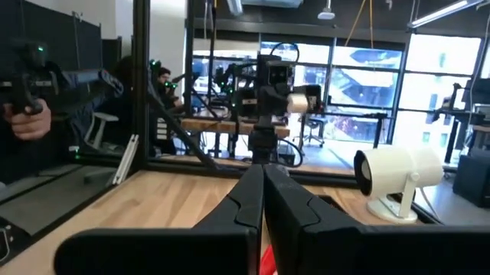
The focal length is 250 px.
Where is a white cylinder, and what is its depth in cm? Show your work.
Location: (387, 164)
Edge pixels: (395, 146), (401, 192)
Apparent size = √((401 − 395)² + (192 − 146)²) = 46 px
Physical size ≈ 9.8 cm
Distance = focal length × physical size ÷ apparent size = 250 × 9.8 ÷ 46 = 53.3 cm
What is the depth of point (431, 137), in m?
3.905
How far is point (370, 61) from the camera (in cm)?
412.4
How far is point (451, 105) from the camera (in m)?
3.222
